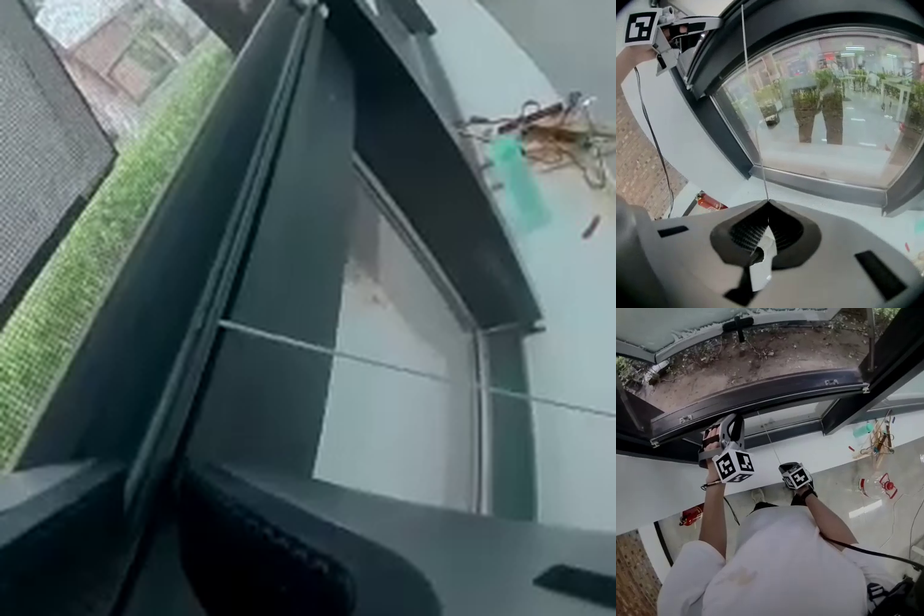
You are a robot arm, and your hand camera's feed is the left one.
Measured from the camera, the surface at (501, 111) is 1.43 m away.
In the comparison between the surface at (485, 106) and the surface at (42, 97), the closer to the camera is the surface at (42, 97).
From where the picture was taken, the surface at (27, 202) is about 0.41 m away.
